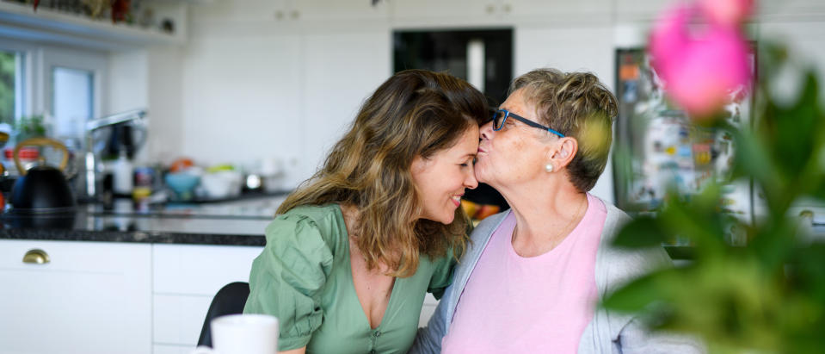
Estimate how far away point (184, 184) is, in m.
3.81
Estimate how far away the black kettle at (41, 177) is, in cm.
262.5
